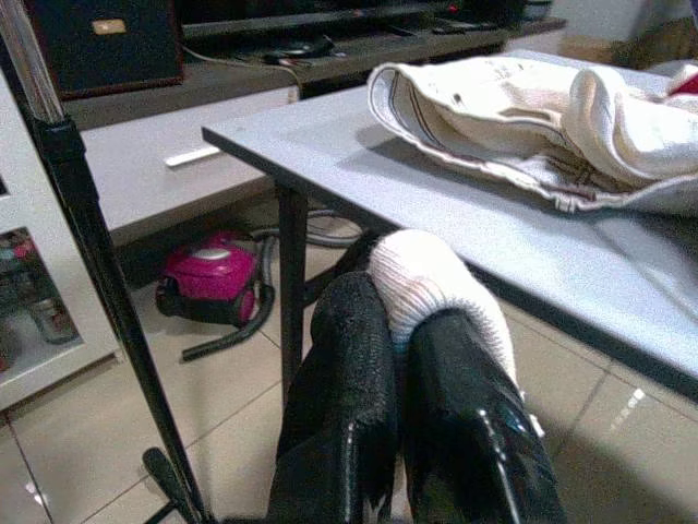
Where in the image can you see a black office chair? can't see any black office chair
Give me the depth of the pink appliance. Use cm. 111.3 centimeters
